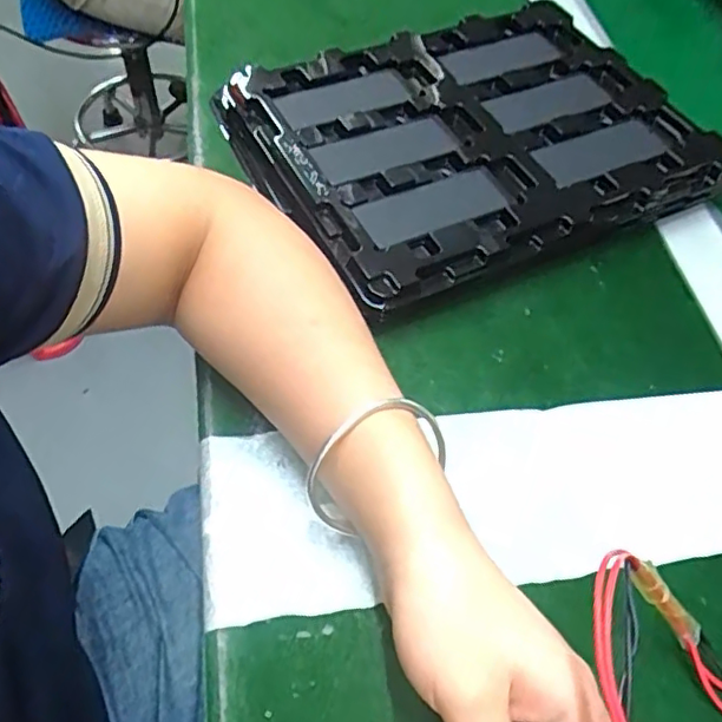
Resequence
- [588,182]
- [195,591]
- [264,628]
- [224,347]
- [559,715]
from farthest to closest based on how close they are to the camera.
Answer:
[195,591], [588,182], [224,347], [264,628], [559,715]

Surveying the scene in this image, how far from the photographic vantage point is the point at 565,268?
422mm

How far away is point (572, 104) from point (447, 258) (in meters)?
0.182

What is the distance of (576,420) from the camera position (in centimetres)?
38.1

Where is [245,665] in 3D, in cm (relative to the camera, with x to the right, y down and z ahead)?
(-4.8, 12.8, 28.4)

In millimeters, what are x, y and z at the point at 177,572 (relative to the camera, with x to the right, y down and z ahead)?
(-141, 163, 523)

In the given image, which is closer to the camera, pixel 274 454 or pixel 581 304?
pixel 274 454

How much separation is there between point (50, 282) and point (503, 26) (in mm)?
406

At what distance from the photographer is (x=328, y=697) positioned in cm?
28.0

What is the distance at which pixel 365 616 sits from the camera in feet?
0.984

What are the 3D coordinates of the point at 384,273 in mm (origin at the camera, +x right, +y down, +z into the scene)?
(12, -48, 368)

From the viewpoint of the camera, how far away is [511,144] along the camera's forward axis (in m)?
0.454

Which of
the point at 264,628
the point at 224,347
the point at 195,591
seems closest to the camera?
the point at 264,628

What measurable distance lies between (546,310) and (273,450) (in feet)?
0.608

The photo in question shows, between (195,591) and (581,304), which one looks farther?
(195,591)

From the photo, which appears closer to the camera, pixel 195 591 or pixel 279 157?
pixel 279 157

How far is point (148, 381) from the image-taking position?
1230mm

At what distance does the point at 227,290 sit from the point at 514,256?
175 mm

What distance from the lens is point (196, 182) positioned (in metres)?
0.345

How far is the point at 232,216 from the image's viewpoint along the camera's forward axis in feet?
1.102

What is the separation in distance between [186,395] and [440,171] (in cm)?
88.3

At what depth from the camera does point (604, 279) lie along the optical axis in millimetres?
430

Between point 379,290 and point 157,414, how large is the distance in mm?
976
